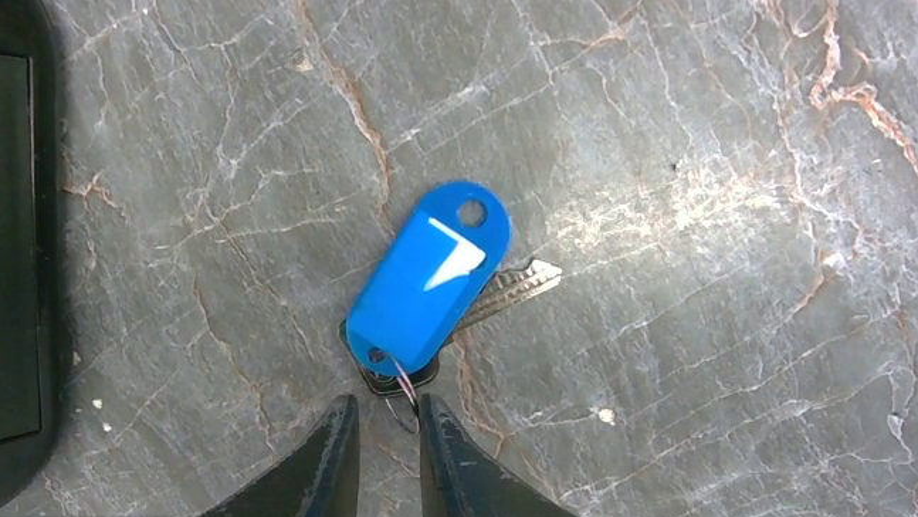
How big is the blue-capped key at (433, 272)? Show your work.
Actual span ≈ 4.8 cm
Edges: (369, 368), (488, 190)
Span in pixels = √((488 − 369)² + (368 − 190)²) = 214 px
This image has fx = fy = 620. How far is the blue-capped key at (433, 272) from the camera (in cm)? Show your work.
Distance from the camera = focal length × actual span ÷ span in pixels = 620 × 4.8 ÷ 214 = 13.9 cm
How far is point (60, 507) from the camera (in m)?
0.180
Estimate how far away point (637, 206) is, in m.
0.130
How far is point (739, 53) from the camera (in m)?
0.117
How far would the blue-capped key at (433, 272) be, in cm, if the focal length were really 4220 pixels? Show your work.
Distance from the camera = focal length × actual span ÷ span in pixels = 4220 × 4.8 ÷ 214 = 94.7 cm
